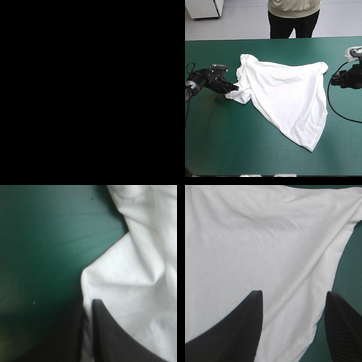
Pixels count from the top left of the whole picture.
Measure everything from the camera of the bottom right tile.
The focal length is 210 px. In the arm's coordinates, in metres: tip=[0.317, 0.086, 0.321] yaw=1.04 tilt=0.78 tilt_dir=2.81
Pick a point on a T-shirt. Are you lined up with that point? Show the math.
T-shirt: pixel (249, 243)
Spot straight below the gripper: (319, 327)
Gap right in the image: about -0.132 m
Gap up in the image: about 0.156 m
Image right, in the arm's axes = (cos(yaw), sin(yaw)) = (cos(1.04), sin(1.04)) = (0.506, 0.862)
Image up, in the arm's axes = (-sin(yaw), cos(yaw)) = (-0.862, 0.506)
Move = gap right * image right + gap up * image up = -0.132 * (0.506, 0.862) + 0.156 * (-0.862, 0.506) = (-0.201, -0.035) m
New position = tip + move = (0.317, 0.086) + (-0.201, -0.035) = (0.116, 0.051) m
Length of the move = sqrt((-0.201)^2 + (-0.035)^2) = 0.204 m
Lined up (within 0.02 m)? 0.204 >= 0.02, so no
